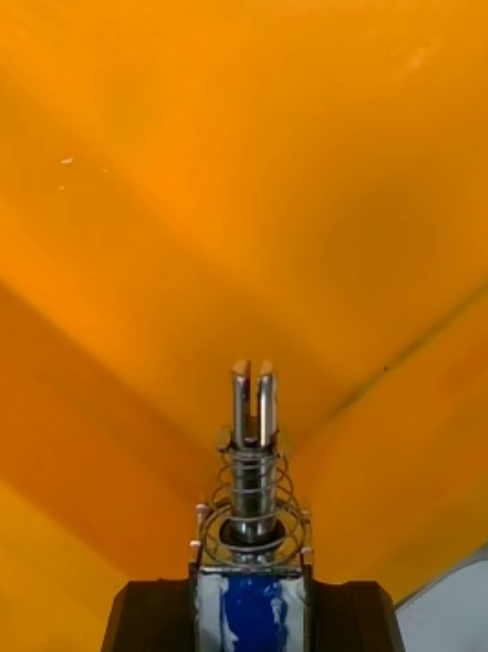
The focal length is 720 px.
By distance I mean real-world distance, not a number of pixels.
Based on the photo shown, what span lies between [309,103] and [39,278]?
0.335 ft

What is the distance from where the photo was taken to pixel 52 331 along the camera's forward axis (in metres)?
0.238

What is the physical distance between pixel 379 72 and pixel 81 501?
145mm

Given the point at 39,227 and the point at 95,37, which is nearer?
the point at 95,37

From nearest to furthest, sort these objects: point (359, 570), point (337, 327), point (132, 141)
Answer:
point (359, 570) < point (132, 141) < point (337, 327)

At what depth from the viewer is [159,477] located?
233mm

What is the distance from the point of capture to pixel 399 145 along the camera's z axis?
0.206 m

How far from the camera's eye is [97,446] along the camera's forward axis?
0.221 meters

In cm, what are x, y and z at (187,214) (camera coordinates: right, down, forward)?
(-1.7, -3.4, 22.0)

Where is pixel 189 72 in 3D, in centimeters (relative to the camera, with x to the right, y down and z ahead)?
(-1.6, -7.3, 20.1)

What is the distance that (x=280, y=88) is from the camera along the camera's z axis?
0.201m

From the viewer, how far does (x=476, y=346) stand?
210 mm

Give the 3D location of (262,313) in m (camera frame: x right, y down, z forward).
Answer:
(0.006, -0.004, 0.232)

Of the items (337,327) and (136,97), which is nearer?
(136,97)

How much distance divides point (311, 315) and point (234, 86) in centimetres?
7.6

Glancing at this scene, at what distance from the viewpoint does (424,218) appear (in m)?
0.215

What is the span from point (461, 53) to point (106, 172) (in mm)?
109

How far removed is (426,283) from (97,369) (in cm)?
11.1

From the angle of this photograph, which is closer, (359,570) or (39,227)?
(359,570)

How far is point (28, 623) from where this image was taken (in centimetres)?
29.8

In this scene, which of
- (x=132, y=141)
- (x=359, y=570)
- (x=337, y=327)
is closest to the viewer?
(x=359, y=570)

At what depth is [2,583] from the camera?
0.200 m

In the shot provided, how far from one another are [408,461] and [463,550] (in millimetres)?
27
